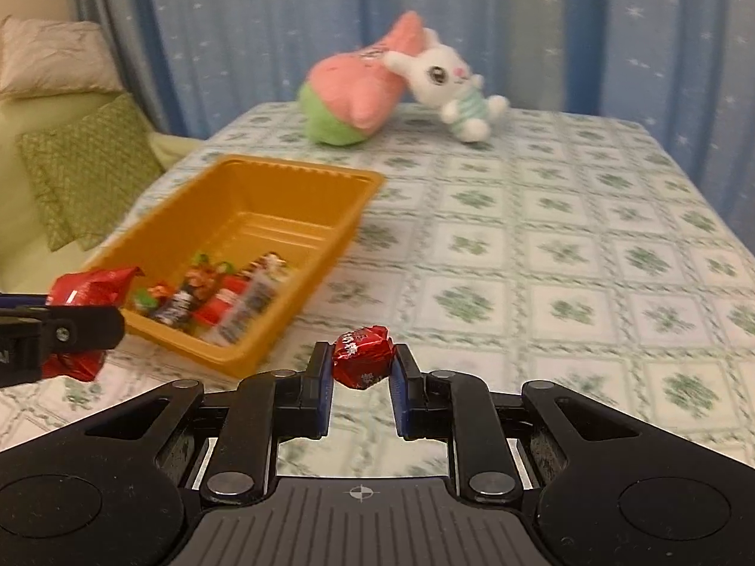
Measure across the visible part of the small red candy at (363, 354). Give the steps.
Real size: about 1.9 cm
Opposite edges: (362, 328), (365, 388)
Size in the image = sqrt((365 - 362)^2 + (388 - 328)^2) = 60 px
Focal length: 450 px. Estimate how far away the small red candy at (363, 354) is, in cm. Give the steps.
Depth = focal length * real size / size in the image = 450 * 1.9 / 60 = 14.2 cm
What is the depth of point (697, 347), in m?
0.31
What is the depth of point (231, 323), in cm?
34.1
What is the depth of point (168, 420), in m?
0.07
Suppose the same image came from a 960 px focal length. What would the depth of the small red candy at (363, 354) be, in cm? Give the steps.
Depth = focal length * real size / size in the image = 960 * 1.9 / 60 = 30.4 cm
